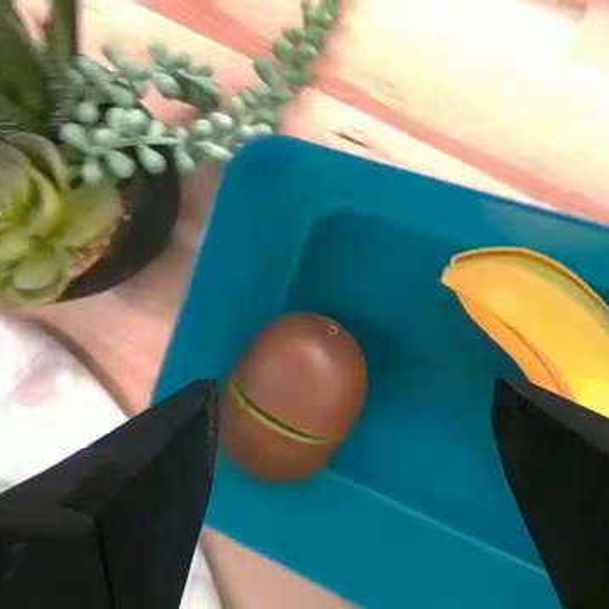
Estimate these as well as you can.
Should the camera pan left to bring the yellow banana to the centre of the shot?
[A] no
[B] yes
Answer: A
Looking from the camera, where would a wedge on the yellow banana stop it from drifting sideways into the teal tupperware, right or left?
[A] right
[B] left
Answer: B
